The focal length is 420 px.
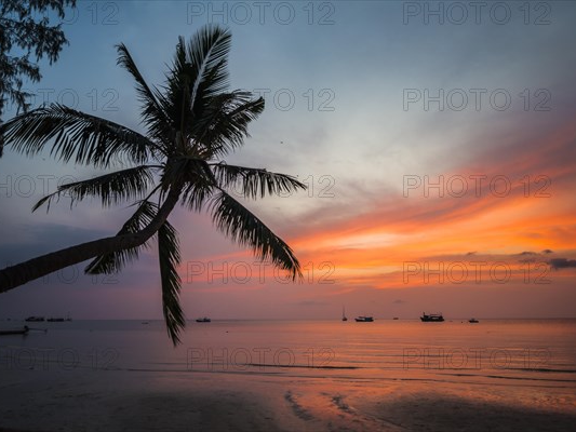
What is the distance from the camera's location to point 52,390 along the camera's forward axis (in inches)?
712

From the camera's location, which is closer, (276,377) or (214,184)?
(214,184)

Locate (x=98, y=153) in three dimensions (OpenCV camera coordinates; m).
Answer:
(-3.96, -1.30, 8.81)

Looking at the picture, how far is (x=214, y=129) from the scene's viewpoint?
31.4 feet

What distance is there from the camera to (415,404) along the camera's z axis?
15.6m

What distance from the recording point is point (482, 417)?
44.6 feet

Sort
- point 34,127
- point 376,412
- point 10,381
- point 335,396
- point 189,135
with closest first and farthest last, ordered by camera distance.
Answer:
point 34,127 < point 189,135 < point 376,412 < point 335,396 < point 10,381

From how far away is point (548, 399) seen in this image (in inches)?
661

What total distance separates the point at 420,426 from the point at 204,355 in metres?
28.6

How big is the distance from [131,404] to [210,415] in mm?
3597

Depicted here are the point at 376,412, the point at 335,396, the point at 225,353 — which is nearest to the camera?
the point at 376,412

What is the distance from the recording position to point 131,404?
50.0 ft

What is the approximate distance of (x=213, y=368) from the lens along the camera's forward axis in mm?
27939

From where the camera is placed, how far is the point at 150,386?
19.9 metres

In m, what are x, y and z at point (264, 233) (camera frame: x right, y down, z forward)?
(-0.48, 0.36, 8.49)

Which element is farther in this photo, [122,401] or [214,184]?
[122,401]

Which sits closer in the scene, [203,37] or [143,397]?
[203,37]

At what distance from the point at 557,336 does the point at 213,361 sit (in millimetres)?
59396

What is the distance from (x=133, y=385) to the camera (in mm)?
20185

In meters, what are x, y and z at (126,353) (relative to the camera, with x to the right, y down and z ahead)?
(-15.59, 13.33, 40.72)

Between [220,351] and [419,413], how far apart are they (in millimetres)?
31721

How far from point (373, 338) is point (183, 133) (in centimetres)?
6383

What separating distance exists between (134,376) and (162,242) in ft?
56.1
